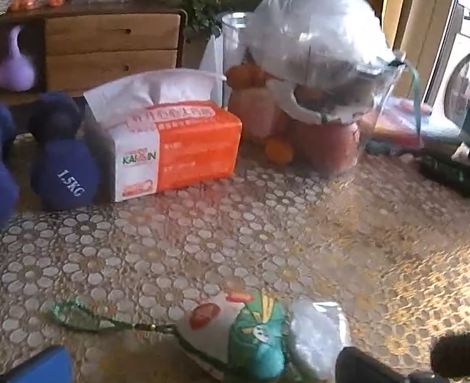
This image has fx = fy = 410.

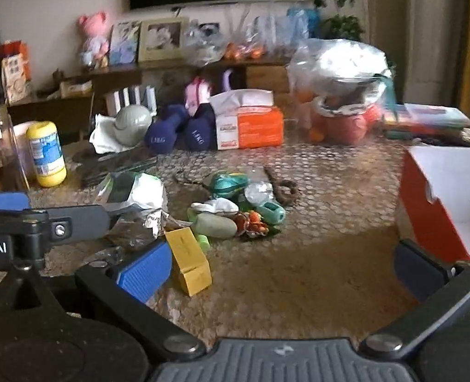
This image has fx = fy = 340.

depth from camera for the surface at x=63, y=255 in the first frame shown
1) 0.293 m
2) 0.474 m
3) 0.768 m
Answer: 1
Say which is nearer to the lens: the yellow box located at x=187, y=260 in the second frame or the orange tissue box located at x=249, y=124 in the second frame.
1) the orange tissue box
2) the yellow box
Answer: 2
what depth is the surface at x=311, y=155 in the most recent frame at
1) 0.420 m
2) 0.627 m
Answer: 2
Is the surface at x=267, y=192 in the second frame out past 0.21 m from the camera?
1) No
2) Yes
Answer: 2
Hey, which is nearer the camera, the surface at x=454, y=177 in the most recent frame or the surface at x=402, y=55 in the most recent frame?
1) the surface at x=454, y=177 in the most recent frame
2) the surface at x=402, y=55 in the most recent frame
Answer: 1
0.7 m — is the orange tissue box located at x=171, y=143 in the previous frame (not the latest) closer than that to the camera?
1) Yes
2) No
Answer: 1
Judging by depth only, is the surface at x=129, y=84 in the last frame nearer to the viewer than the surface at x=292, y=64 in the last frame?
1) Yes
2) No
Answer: 2
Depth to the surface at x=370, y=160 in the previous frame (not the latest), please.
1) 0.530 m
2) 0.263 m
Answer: 1
